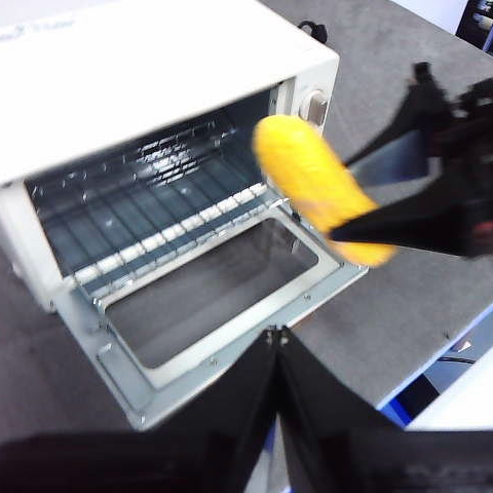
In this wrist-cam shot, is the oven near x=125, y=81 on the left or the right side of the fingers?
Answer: left
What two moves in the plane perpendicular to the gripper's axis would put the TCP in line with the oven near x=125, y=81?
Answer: Left: 0.132 metres, up: 0.063 metres.
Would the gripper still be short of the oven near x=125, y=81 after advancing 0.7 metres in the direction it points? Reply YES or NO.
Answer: NO.
